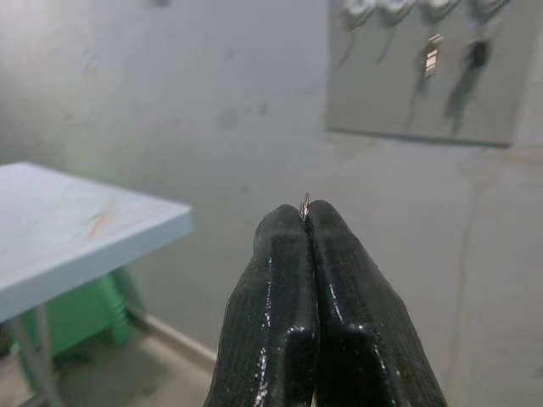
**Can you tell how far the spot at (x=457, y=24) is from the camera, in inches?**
approximately 17.6 inches

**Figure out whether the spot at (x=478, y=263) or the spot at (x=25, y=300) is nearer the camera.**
the spot at (x=25, y=300)

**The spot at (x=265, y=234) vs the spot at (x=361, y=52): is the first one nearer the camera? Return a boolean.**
true

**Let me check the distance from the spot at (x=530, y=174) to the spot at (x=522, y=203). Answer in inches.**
approximately 1.7 inches

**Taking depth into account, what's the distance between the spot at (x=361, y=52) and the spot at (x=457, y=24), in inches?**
approximately 5.4 inches

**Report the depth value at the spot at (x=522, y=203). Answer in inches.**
approximately 18.6 inches

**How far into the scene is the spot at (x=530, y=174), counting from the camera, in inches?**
approximately 17.9 inches

